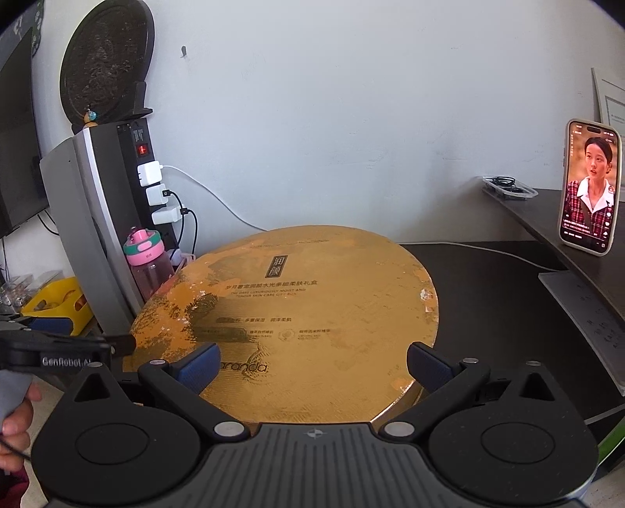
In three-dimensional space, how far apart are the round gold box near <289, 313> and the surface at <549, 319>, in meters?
My estimate is 0.386 meters.
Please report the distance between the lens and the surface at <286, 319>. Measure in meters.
0.276 meters.
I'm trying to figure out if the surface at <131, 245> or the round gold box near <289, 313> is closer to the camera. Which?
The round gold box near <289, 313> is closer to the camera.
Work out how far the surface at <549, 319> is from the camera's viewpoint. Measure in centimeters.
That's 33.3 centimeters.
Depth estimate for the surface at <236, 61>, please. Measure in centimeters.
Approximately 46.4 centimeters.
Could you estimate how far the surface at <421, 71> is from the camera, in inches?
The surface at <421, 71> sits about 16.9 inches away.
